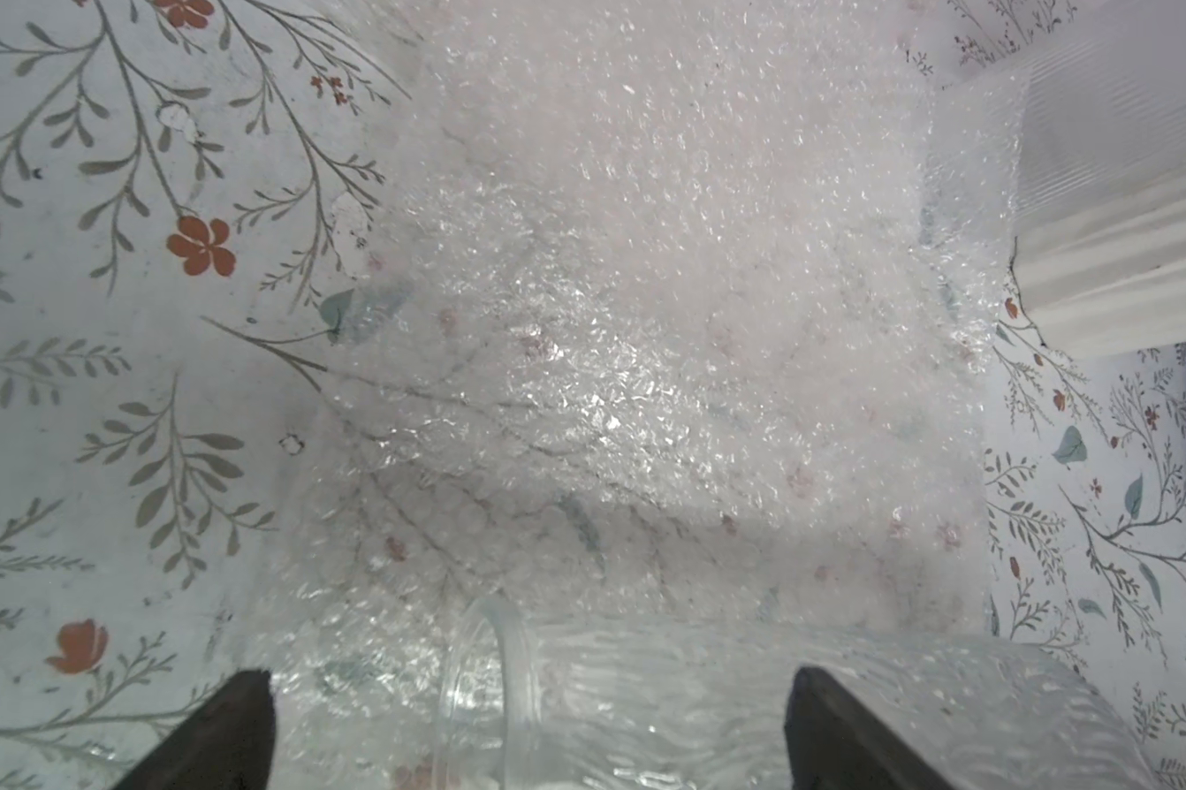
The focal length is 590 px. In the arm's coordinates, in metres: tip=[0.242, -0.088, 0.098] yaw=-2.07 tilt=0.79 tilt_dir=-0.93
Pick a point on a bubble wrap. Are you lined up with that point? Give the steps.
Bubble wrap: pixel (648, 378)
Going straight down, the gripper lands at: (434, 616)
Offset right in the picture ≈ 0.076 m
Offset up in the picture ≈ 0.073 m
Picture right, in the arm's axes = (cos(yaw), sin(yaw)) = (cos(-2.07), sin(-2.07)) = (-0.479, -0.878)
Picture up, in the arm's axes = (-sin(yaw), cos(yaw)) = (0.878, -0.479)
Move = offset right × picture right + offset up × picture up = 0.076 × (-0.479, -0.878) + 0.073 × (0.878, -0.479) = (0.028, -0.102) m
New position = tip + move = (0.242, -0.088) + (0.028, -0.102) = (0.270, -0.190) m
Distance to move = √(0.028² + (-0.102)²) = 0.106 m
Lined up (within 0.02 m)? 0.106 ≥ 0.02, so no
